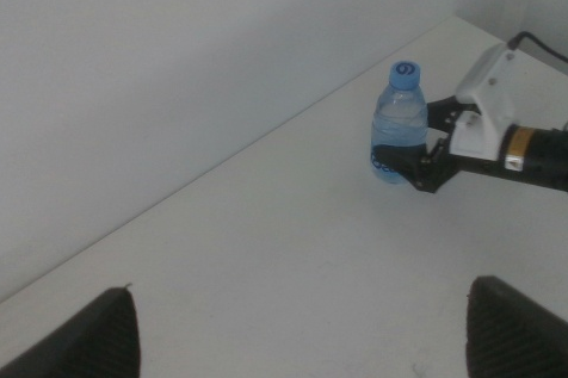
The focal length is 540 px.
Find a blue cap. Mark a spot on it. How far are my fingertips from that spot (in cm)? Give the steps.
Where the fingertips would meet: pixel (302, 324), depth ≈ 11.9 cm
Blue cap: pixel (406, 69), depth ≈ 58.3 cm
Forward = object depth − fingertip depth = 58.3 − 11.9 = 46.4 cm
Right of the fingertips ≈ 12.7 cm
Down from the fingertips ≈ -15.4 cm
Straight-line distance = √(forward² + right² + down²) = √(46.4² + 12.7² + (-15.4)²) = 50.5 cm
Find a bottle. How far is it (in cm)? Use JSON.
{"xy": [400, 117], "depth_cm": 60.0}
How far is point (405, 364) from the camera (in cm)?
55.1
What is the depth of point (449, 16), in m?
0.889
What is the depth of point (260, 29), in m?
0.657
